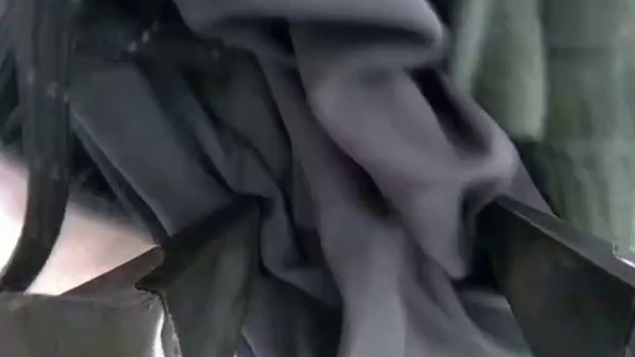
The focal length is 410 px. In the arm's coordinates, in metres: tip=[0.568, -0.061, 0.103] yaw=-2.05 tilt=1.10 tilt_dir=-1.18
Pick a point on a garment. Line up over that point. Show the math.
Garment: pixel (606, 171)
Going straight down, the gripper lands at: (371, 214)
Gap right in the picture ≈ 0.020 m
Gap up in the picture ≈ 0.006 m
Picture right, in the arm's axes = (cos(yaw), sin(yaw)) = (cos(-2.05), sin(-2.05)) = (-0.461, -0.887)
Picture up, in the arm's axes = (-sin(yaw), cos(yaw)) = (0.887, -0.461)
Move = gap right · picture right + gap up · picture up = 0.020 · (-0.461, -0.887) + 0.006 · (0.887, -0.461) = (-0.004, -0.021) m
New position = tip + move = (0.568, -0.061) + (-0.004, -0.021) = (0.564, -0.082) m
Length of the move = √((-0.004)² + (-0.021)²) = 0.021 m
Already lined up (within 0.02 m)? 0.021 ≥ 0.02, so no
